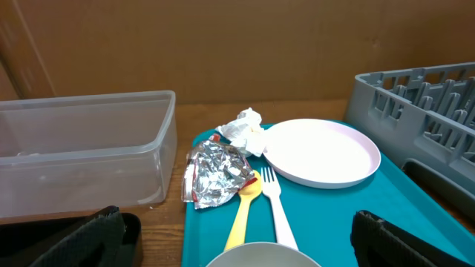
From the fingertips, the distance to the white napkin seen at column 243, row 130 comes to 28.7 centimetres.
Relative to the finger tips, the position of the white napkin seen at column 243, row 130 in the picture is higher.
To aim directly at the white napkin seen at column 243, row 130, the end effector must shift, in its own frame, down.
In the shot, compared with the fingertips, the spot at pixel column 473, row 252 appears lower.
